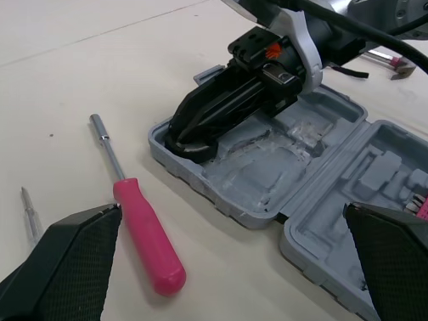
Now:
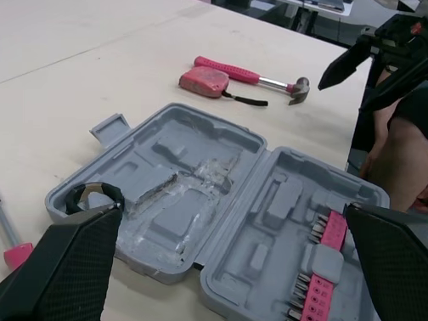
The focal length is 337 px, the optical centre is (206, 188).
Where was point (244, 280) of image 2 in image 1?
[325, 241]
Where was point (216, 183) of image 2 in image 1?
[307, 146]
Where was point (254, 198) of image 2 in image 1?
[347, 165]
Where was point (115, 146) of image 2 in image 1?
hidden
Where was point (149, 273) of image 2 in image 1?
[234, 215]
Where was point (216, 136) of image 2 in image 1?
[313, 101]
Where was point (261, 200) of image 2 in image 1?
[353, 169]
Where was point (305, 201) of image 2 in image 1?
[401, 178]
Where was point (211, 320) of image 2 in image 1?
[287, 270]
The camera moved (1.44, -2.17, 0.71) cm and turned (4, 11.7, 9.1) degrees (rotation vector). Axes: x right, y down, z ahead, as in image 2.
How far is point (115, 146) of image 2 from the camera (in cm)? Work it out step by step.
Same point in image 1: hidden, so can't triangulate
Estimated depth ≈ 30.6 cm
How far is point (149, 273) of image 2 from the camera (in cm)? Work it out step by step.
Same point in image 1: (234, 215)
Lens distortion: small
With the camera's turn undone = (234, 215) rotated by (-4, -11.7, -9.1) degrees = (171, 240)
Shift in y = 240 - 273 = -33 px
Pixels from centre = 240 - 188 = 52 px
Depth = (focal length · move down - pixels from centre · move ahead) / shift = (337 · (-2.17) - 52 · 0.71) / (-33) = (-731.29 - 36.92) / (-33) = -768.21 / (-33) = 23.3 cm
